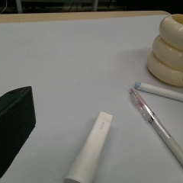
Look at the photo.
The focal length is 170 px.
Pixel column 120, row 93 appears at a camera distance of 26.2 centimetres.
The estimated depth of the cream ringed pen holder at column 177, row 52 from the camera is 24.5 centimetres.
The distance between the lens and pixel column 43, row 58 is 29.8 centimetres.
